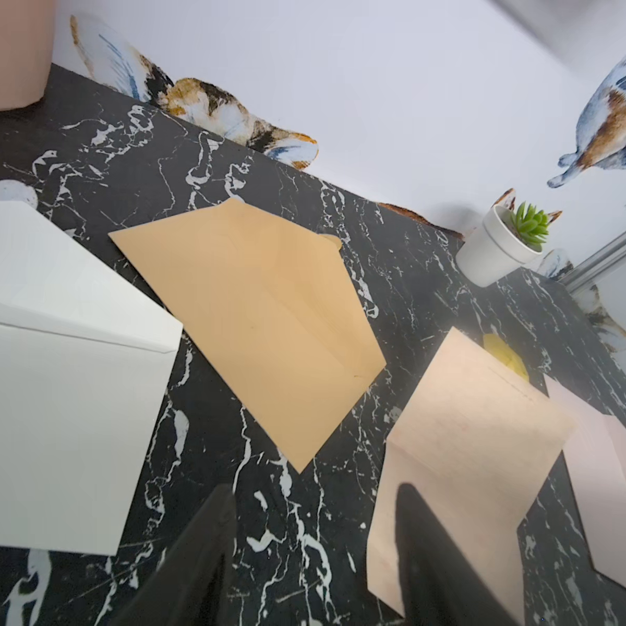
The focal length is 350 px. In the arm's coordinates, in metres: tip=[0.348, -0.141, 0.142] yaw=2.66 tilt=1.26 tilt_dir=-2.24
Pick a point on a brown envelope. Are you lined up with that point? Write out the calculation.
Brown envelope: at (250, 279)
Going straight down, the gripper lands at: (192, 572)
Error right in the picture ≈ 0.001 m
Error up in the picture ≈ 0.197 m
Picture right, in the arm's axes = (cos(yaw), sin(yaw)) = (cos(2.66), sin(2.66)) = (-0.886, 0.463)
Picture up, in the arm's axes = (-sin(yaw), cos(yaw)) = (-0.463, -0.886)
Move = error right × picture right + error up × picture up = 0.001 × (-0.886, 0.463) + 0.197 × (-0.463, -0.886) = (-0.092, -0.174) m
New position = tip + move = (0.348, -0.141) + (-0.092, -0.174) = (0.256, -0.315) m
Length of the move = √((-0.092)² + (-0.174)²) = 0.197 m
Lined up (within 0.02 m)? 0.197 ≥ 0.02, so no
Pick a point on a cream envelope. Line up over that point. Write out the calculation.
Cream envelope: at (2, 355)
Going straight down, the gripper lands at: (192, 572)
Error right in the picture ≈ -0.122 m
Error up in the picture ≈ 0.083 m
Picture right, in the arm's axes = (cos(yaw), sin(yaw)) = (cos(2.66), sin(2.66)) = (-0.886, 0.463)
Picture up, in the arm's axes = (-sin(yaw), cos(yaw)) = (-0.463, -0.886)
Move = error right × picture right + error up × picture up = -0.122 × (-0.886, 0.463) + 0.083 × (-0.463, -0.886) = (0.070, -0.130) m
New position = tip + move = (0.348, -0.141) + (0.070, -0.130) = (0.418, -0.271) m
Length of the move = √(0.070² + (-0.130)²) = 0.148 m
Lined up before the move (within 0.02 m)? 0.148 ≥ 0.02, so no
